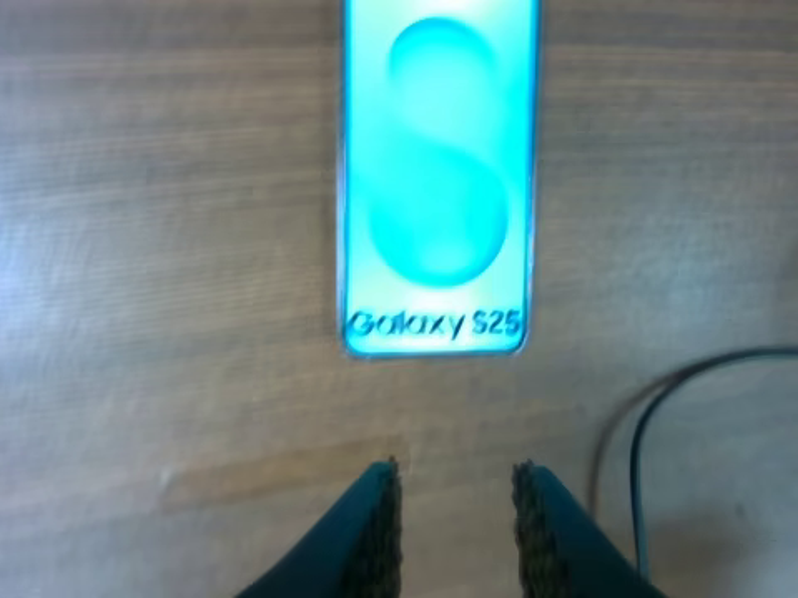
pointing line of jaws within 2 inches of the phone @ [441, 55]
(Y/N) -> N
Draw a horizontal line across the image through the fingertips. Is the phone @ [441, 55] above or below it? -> above
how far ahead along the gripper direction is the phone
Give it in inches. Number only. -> 5
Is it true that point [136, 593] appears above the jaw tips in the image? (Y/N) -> N
